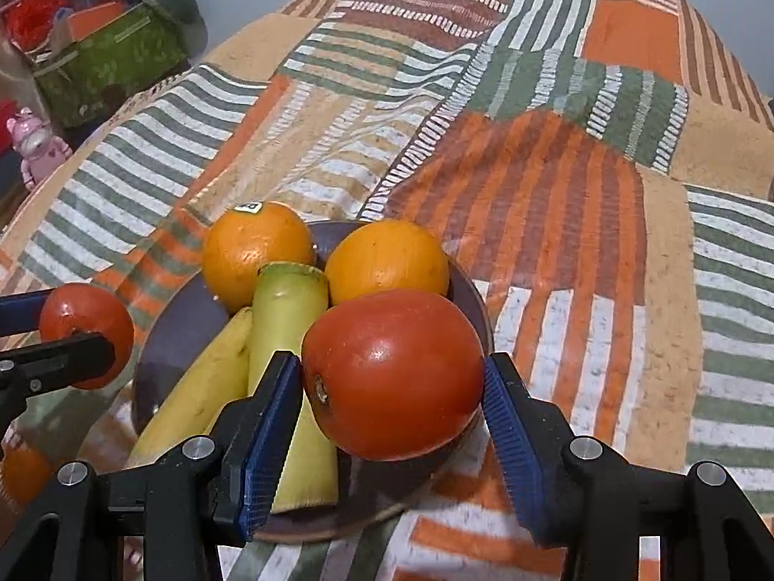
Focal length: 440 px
Sliding the plate at pixel column 374, row 490 over to the green box at pixel column 137, row 50 would move it in the image in this vertical direction: up.
Moving the red fruit at pixel column 394, row 365 over to the green box at pixel column 137, row 50 requires a horizontal shift in the frame to the left.
the on-screen vertical direction for getting the green box at pixel column 137, row 50 to the red fruit at pixel column 394, row 365 is down
Carrying the plate at pixel column 374, row 490 to the green box at pixel column 137, row 50 means a horizontal move to the left in the frame.
